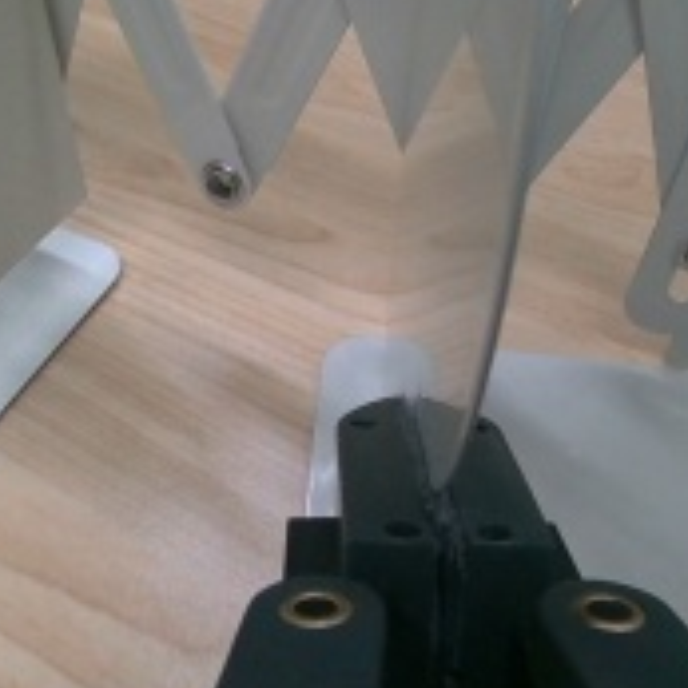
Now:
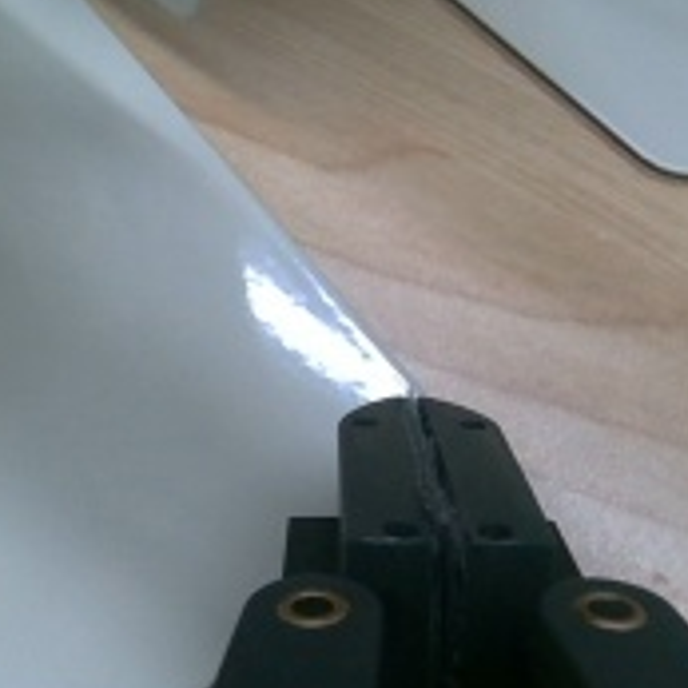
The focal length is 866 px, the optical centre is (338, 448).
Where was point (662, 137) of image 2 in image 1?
hidden
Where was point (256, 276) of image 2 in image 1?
out of view
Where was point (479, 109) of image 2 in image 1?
hidden
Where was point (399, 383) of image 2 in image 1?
out of view
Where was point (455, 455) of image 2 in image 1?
on the gripper
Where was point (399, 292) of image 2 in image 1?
out of view
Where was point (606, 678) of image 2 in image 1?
on the gripper
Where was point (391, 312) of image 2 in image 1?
out of view
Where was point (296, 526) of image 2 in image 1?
on the gripper
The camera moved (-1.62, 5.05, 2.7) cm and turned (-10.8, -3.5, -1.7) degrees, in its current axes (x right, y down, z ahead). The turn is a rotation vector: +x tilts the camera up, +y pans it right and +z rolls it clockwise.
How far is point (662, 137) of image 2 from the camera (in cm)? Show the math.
Match in image 1: hidden, so can't triangulate
Estimated depth ≈ 13.8 cm
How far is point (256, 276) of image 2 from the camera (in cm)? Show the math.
Match in image 1: out of view, so can't triangulate
Estimated depth ≈ 12.9 cm
